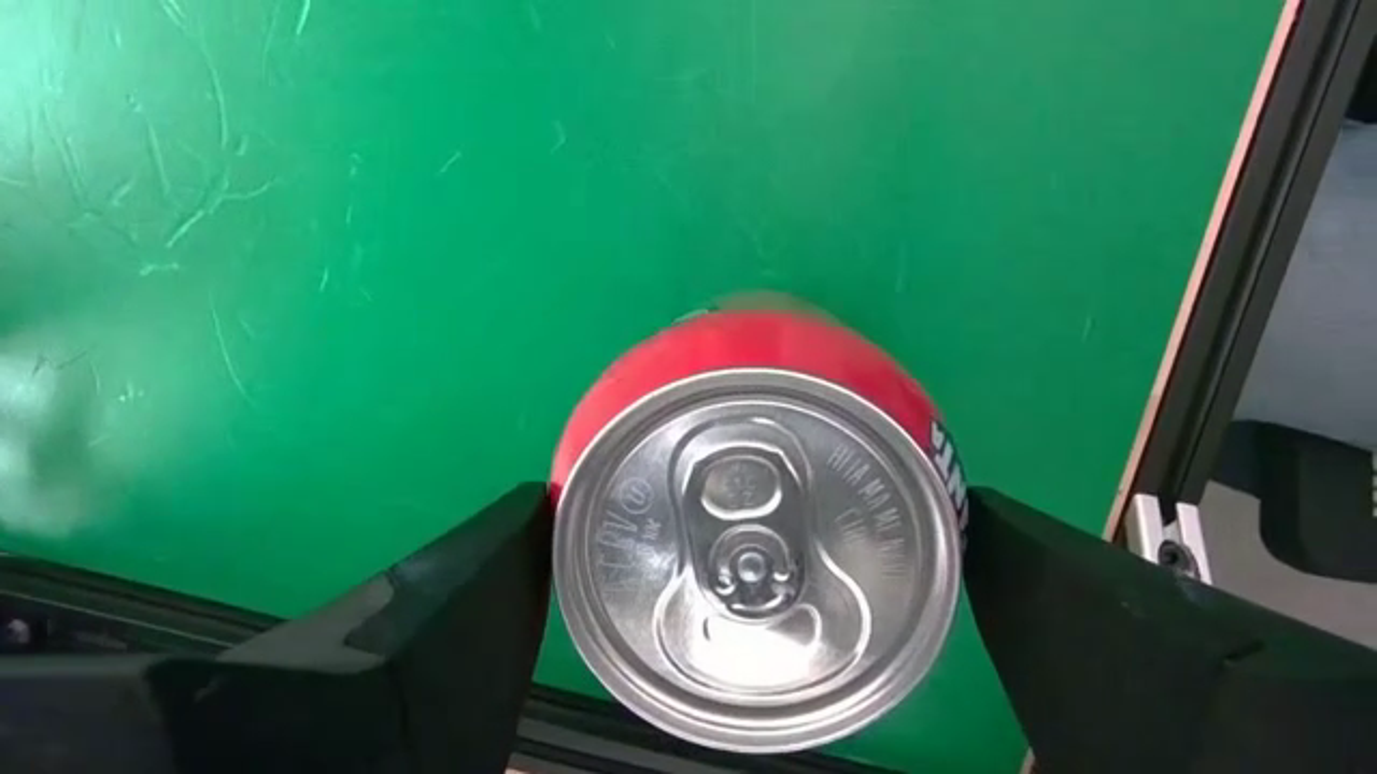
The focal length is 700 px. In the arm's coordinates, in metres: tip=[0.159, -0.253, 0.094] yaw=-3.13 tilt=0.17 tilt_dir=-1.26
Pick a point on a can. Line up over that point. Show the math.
Can: pixel (758, 480)
Spot straight below the gripper: (758, 514)
Error right in the image ≈ 0.000 m
Error up in the image ≈ 0.010 m
Image right, in the arm's axes = (cos(yaw), sin(yaw)) = (cos(-3.13), sin(-3.13)) = (-1.000, -0.012)
Image up, in the arm's axes = (-sin(yaw), cos(yaw)) = (0.012, -1.000)
Move = error right * image right + error up * image up = 0.000 * (-1.000, -0.012) + 0.010 * (0.012, -1.000) = (0.000, -0.010) m
Target = tip + move = (0.159, -0.253) + (0.000, -0.010) = (0.159, -0.263) m
Distance to move = sqrt(0.000^2 + (-0.010)^2) = 0.010 m
Already lined up (within 0.02 m)? 0.010 < 0.02, so yes
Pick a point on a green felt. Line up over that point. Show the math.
Green felt: pixel (366, 205)
Spot straight below the gripper: (758, 514)
Error right in the image ≈ -0.113 m
Error up in the image ≈ 0.056 m
Image right, in the arm's axes = (cos(yaw), sin(yaw)) = (cos(-3.13), sin(-3.13)) = (-1.000, -0.012)
Image up, in the arm's axes = (-sin(yaw), cos(yaw)) = (0.012, -1.000)
Move = error right * image right + error up * image up = -0.113 * (-1.000, -0.012) + 0.056 * (0.012, -1.000) = (0.114, -0.055) m
Target = tip + move = (0.159, -0.253) + (0.114, -0.055) = (0.273, -0.308) m
Distance to move = sqrt(0.114^2 + (-0.055)^2) = 0.127 m
Already lined up (within 0.02 m)? 0.127 >= 0.02, so no
